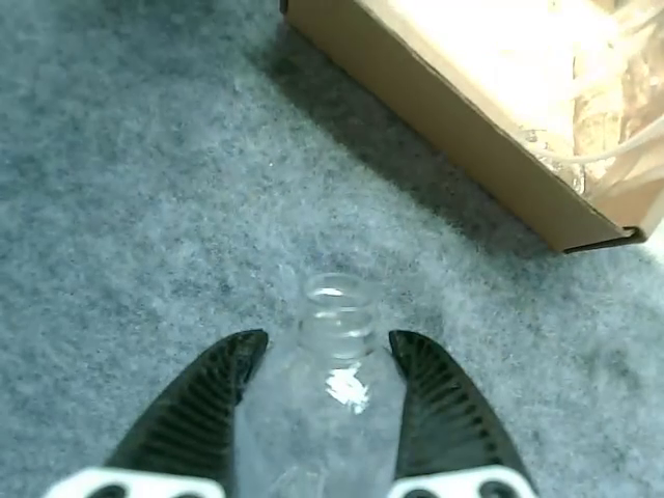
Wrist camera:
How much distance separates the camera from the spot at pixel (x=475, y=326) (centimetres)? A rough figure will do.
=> 18 cm.
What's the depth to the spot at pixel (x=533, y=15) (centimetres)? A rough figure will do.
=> 21 cm.
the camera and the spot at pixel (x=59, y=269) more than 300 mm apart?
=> No.
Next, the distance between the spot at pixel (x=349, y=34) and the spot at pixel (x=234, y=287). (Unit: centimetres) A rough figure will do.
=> 10 cm.
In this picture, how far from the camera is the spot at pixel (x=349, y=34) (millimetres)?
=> 164 mm.
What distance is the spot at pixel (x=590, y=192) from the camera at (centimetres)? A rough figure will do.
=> 19 cm.
